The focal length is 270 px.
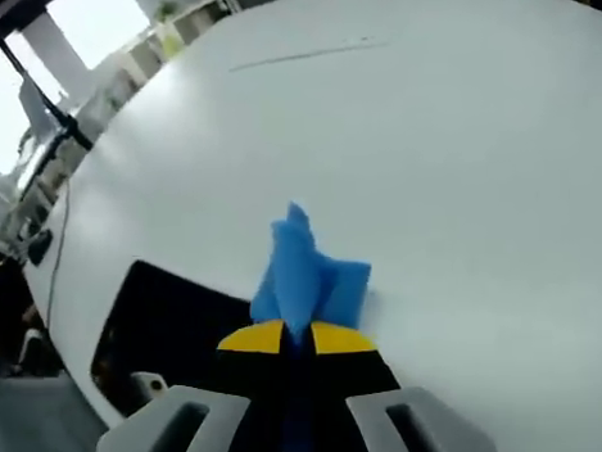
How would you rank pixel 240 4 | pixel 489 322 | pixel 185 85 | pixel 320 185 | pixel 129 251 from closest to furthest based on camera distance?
1. pixel 489 322
2. pixel 320 185
3. pixel 129 251
4. pixel 185 85
5. pixel 240 4

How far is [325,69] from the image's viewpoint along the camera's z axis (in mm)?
335

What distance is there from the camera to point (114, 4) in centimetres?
226.7

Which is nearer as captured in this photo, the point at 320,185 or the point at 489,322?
the point at 489,322

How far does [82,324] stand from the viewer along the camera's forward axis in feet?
0.796

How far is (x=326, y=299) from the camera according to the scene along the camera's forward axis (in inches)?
4.45

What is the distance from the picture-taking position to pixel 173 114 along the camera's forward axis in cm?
43.1

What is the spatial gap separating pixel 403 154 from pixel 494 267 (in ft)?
0.403

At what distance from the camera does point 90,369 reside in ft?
0.661

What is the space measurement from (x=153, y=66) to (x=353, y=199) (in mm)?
4267

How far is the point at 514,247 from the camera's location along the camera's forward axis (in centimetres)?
14.8

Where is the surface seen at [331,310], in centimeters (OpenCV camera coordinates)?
(1.3, 3.6, 11.2)

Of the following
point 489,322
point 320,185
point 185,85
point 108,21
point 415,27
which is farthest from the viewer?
point 108,21

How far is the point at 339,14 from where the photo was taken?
458 mm

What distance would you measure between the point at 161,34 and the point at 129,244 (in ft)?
13.218

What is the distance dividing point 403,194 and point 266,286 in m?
0.134

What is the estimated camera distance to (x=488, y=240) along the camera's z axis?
158 mm

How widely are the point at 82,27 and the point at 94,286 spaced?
4428 mm

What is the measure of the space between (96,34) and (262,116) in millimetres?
4367

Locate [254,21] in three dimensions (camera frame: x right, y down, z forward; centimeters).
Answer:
(-13.2, -62.1, 64.4)

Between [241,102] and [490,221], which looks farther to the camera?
[241,102]

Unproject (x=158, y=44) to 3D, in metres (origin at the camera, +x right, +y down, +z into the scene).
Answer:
(-2.047, -2.608, 2.869)

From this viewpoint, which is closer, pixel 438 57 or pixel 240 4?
pixel 438 57
